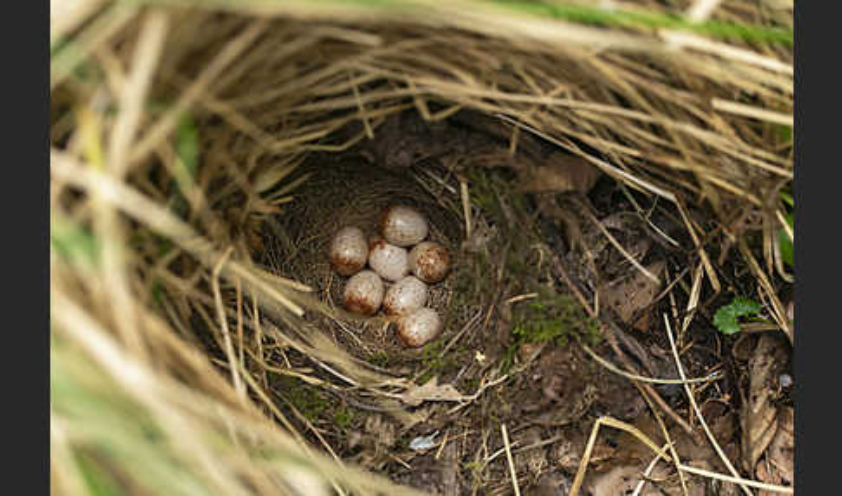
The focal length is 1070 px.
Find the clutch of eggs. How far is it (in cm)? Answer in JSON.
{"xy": [395, 269], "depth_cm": 42.3}
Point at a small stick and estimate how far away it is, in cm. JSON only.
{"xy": [226, 325], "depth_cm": 31.7}
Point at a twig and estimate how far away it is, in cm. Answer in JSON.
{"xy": [645, 378], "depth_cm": 35.3}
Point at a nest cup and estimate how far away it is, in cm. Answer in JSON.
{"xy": [362, 210], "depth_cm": 41.9}
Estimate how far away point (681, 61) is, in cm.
29.9
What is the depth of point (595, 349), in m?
0.350
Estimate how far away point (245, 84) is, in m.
0.295
